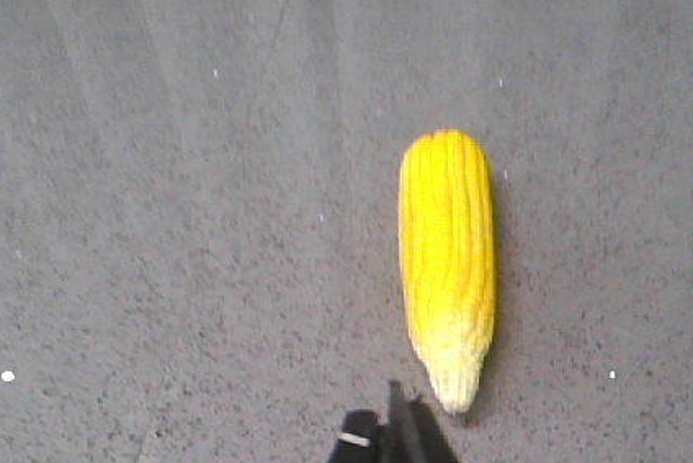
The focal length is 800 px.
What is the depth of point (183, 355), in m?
0.410
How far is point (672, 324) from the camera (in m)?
0.412
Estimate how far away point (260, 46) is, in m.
0.636
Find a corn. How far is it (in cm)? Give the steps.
Pixel: (445, 190)
Opposite edges: (403, 274), (494, 270)
Size in pixels = √((494 - 403)² + (274 - 270)²) = 91 px
True size ≈ 4.5 cm
Depth = focal length × true size / size in pixels = 800 × 4.5 / 91 = 39.6 cm
